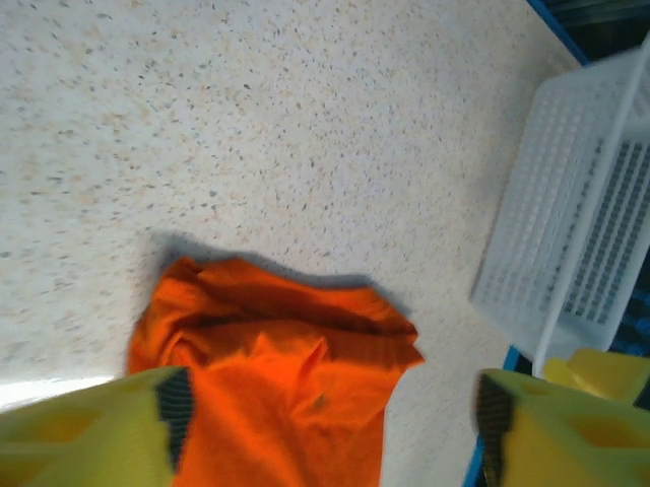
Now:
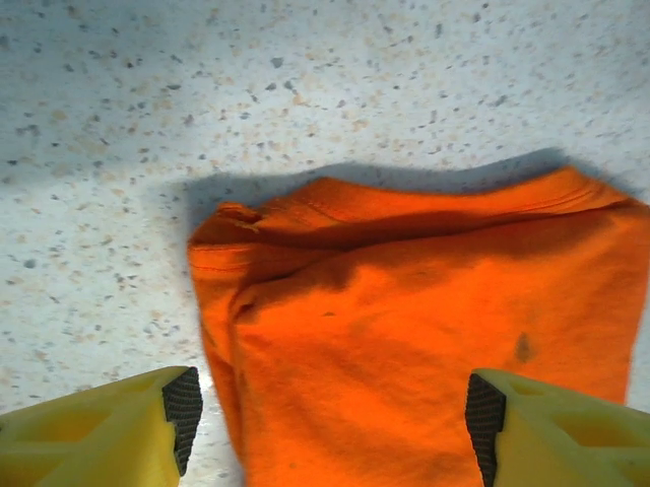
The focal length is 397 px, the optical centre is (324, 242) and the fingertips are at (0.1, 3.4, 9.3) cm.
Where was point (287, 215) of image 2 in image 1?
[215, 274]
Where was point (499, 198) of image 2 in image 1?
[327, 295]
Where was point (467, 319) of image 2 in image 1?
[301, 376]
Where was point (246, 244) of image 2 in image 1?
[192, 284]
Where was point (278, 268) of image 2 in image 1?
[208, 307]
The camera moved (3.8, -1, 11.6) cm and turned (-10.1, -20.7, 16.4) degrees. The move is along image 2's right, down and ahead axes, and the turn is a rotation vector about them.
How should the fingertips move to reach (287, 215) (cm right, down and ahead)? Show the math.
Same point in image 1: (215, 274)
Lens distortion: small
Corrected for the turn = (215, 274) rotated by (10.1, 20.7, -16.4) degrees = (363, 212)
Disparity in x = 363 - 287 = 76 px
Pixels from centre = 363 - 324 = 39 px
Depth = (focal length × move right - pixels from centre × move ahead) / disparity = (397 × 3.8 - 39 × 11.6) / 76 = (1508.6 - 452.4) / 76 = 1056.2 / 76 = 13.9 cm
Right of the camera = (x - centre x) × depth / focal length = (287 - 324) × 13.9 / 397 = -1.3 cm
Down from the camera = (y - centre y) × depth / focal length = (215 - 242) × 13.9 / 397 = -0.9 cm
Offset = (right, down, depth) - fingertips = (-1.3, -0.9, 13.9) - (0.1, 3.4, 9.3) = (-1.4, -4.3, 4.6) cm
Between the fingers? no
